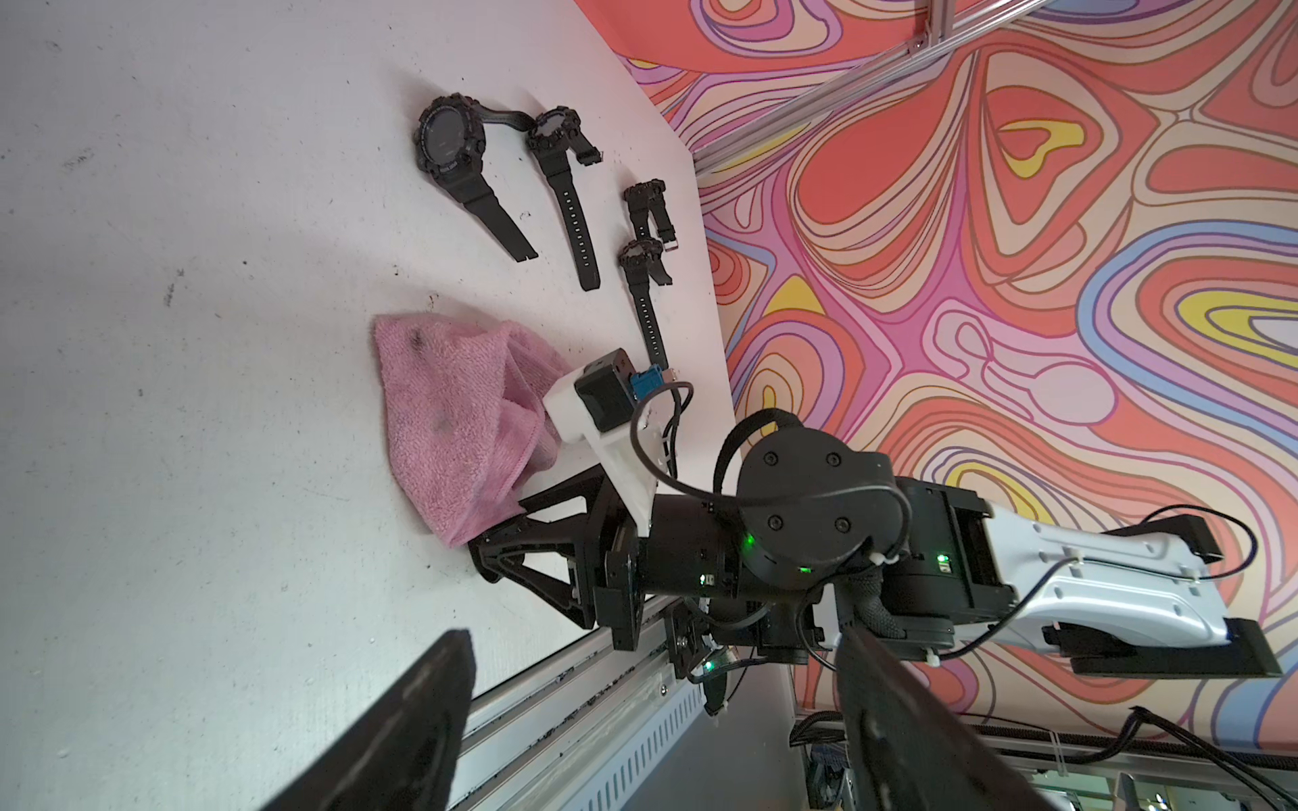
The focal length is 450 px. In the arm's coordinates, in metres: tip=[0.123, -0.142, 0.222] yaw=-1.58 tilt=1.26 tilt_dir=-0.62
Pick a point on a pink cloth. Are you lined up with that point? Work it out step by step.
Pink cloth: at (466, 378)
Where the gripper would land if lowered vertically: (217, 639)
Gap right in the picture ≈ 0.063 m
Gap up in the picture ≈ 0.130 m
Picture right, in the arm's axes = (cos(yaw), sin(yaw)) = (cos(-1.58), sin(-1.58)) = (-0.009, -1.000)
Picture up, in the arm's axes = (-sin(yaw), cos(yaw)) = (1.000, -0.009)
Move = gap right × picture right + gap up × picture up = 0.063 × (-0.009, -1.000) + 0.130 × (1.000, -0.009) = (0.129, -0.064) m
Target = tip + move = (0.123, -0.142) + (0.129, -0.064) = (0.252, -0.206) m
Length of the move = √(0.129² + (-0.064)²) = 0.144 m
Lined up (within 0.02 m)? 0.144 ≥ 0.02, so no
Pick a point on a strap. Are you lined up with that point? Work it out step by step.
Strap: at (475, 195)
Where the gripper would land if lowered vertically: (217, 639)
Gap right in the picture ≈ 0.054 m
Gap up in the picture ≈ 0.268 m
Picture right, in the arm's axes = (cos(yaw), sin(yaw)) = (cos(-1.58), sin(-1.58)) = (-0.009, -1.000)
Picture up, in the arm's axes = (-sin(yaw), cos(yaw)) = (1.000, -0.009)
Move = gap right × picture right + gap up × picture up = 0.054 × (-0.009, -1.000) + 0.268 × (1.000, -0.009) = (0.268, -0.056) m
Target = tip + move = (0.123, -0.142) + (0.268, -0.056) = (0.391, -0.198) m
Length of the move = √(0.268² + (-0.056)²) = 0.274 m
Lined up (within 0.02 m)? 0.274 ≥ 0.02, so no
